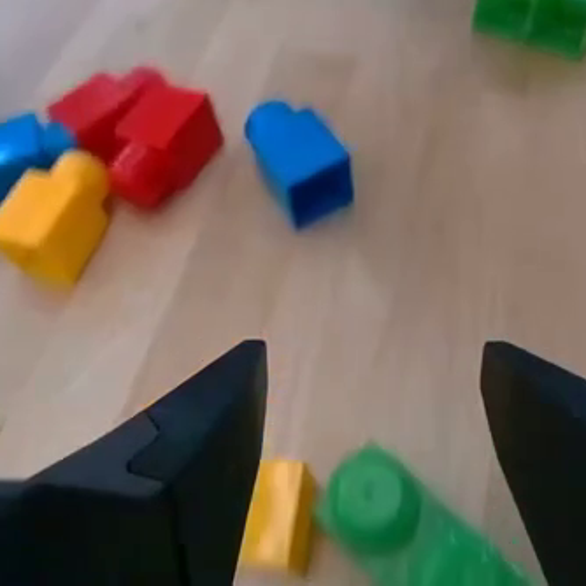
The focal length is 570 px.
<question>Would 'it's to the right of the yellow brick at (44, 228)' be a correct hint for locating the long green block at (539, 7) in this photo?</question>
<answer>yes</answer>
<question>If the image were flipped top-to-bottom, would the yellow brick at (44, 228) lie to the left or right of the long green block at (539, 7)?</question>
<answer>left</answer>
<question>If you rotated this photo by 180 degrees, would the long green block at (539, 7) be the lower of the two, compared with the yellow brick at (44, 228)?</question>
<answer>yes</answer>
